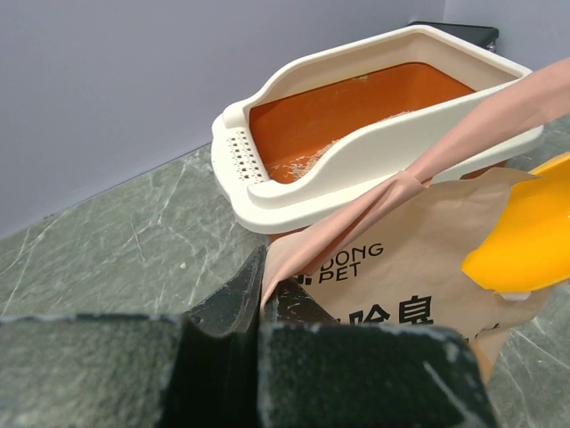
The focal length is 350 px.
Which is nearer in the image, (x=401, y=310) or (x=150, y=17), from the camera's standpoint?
(x=401, y=310)

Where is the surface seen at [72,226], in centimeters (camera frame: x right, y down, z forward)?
(-36.6, 1.8, 59.8)

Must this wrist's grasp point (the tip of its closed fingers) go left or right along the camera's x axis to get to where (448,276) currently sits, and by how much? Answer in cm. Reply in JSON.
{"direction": "right", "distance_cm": 8.4}

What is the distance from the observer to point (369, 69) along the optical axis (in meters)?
0.564

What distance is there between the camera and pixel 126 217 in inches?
23.30

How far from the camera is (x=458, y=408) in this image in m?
0.029

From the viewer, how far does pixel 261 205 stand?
1.237 feet

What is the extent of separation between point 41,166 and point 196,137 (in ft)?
0.918

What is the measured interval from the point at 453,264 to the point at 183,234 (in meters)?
0.442

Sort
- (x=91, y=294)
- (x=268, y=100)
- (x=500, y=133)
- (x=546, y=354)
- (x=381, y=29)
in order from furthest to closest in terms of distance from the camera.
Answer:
(x=381, y=29) → (x=268, y=100) → (x=91, y=294) → (x=546, y=354) → (x=500, y=133)

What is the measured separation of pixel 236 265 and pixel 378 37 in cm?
39.9

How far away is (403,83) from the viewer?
59.3 centimetres

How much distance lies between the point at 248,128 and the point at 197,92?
0.211 meters

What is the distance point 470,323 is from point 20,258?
0.653 meters

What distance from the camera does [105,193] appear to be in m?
0.654

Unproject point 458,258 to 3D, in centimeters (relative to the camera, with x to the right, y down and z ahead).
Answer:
(8.1, 1.9, 16.1)

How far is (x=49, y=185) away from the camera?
625 millimetres

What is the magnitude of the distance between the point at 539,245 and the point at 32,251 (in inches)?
26.57

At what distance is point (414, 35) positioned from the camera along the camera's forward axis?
0.528m

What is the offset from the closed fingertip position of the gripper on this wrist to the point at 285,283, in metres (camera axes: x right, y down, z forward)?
(0.006, 0.002, -0.046)

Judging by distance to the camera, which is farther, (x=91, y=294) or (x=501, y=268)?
(x=91, y=294)

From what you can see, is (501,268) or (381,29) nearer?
(501,268)

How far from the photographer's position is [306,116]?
58.5cm

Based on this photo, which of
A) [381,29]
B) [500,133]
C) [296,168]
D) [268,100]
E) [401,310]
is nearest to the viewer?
[500,133]

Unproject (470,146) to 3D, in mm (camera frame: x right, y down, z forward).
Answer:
(58, -22, 108)

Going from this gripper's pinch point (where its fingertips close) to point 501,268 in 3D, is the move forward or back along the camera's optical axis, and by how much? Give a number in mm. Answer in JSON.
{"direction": "forward", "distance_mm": 20}

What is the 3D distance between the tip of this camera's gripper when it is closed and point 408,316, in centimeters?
7.5
